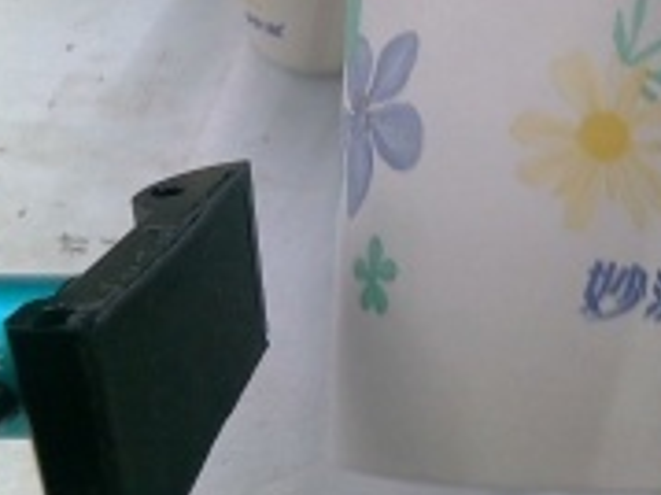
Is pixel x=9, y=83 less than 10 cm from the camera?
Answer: Nope
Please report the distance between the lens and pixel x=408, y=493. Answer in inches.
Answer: That's 7.5 in.
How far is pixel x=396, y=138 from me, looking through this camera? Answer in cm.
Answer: The depth is 9.3 cm.
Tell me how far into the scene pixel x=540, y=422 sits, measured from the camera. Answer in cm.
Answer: Maybe 8.4 cm.
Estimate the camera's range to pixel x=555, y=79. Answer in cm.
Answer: Roughly 8.5 cm from the viewpoint.
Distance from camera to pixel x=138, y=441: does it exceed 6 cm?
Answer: Yep
